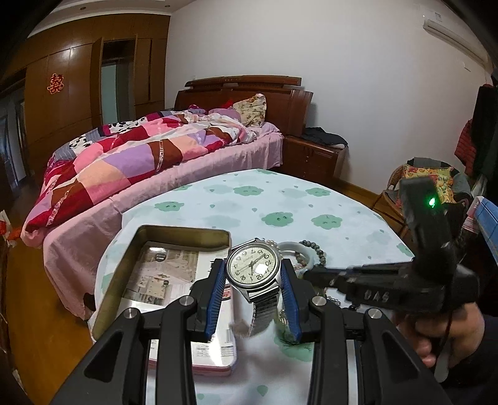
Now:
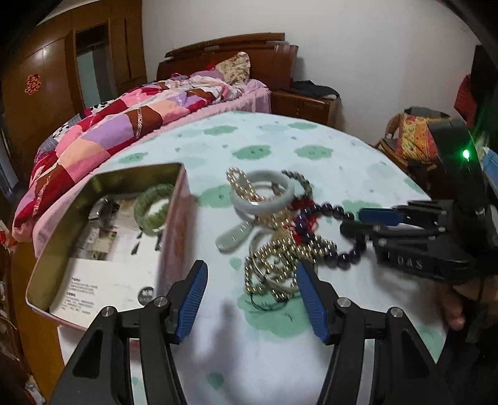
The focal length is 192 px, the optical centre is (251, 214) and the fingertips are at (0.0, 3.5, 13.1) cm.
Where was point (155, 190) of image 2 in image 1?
[202, 248]
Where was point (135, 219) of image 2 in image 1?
[185, 271]
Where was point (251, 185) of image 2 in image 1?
[280, 253]
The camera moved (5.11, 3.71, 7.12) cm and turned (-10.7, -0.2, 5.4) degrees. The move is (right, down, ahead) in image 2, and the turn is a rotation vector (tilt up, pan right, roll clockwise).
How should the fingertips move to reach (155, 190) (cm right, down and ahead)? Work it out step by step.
Same point in image 1: (202, 248)
Lens distortion: too large to triangulate
Estimated depth ~ 22.8 cm
Right of the camera ~ -12.5 cm
Down from the camera ~ -3.2 cm
From the fingertips = (right, down, depth) - fingertips = (-12.5, -3.2, 22.8) - (0.0, 3.5, 13.1) = (-12.5, -6.7, 9.7) cm
Between the fingers? no
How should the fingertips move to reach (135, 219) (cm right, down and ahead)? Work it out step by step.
Same point in image 1: (185, 271)
Lens distortion: too large to triangulate
Estimated depth ~ 19.1 cm
Right of the camera ~ -13.3 cm
Down from the camera ~ 0.5 cm
From the fingertips = (right, down, depth) - fingertips = (-13.3, 0.5, 19.1) - (0.0, 3.5, 13.1) = (-13.3, -3.0, 6.0) cm
Between the fingers? no
